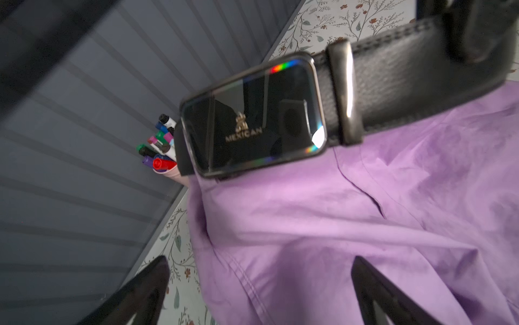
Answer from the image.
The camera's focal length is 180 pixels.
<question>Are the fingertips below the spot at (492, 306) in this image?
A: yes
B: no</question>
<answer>B</answer>
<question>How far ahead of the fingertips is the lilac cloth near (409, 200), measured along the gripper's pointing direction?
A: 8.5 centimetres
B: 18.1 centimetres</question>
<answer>A</answer>
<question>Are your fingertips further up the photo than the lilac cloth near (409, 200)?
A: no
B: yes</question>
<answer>A</answer>
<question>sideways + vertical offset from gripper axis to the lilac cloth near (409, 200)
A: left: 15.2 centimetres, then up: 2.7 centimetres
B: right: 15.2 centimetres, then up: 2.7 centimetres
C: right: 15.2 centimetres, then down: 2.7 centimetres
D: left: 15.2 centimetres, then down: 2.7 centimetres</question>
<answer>C</answer>
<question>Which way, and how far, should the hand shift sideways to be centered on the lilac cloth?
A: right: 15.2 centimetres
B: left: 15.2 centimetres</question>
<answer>A</answer>
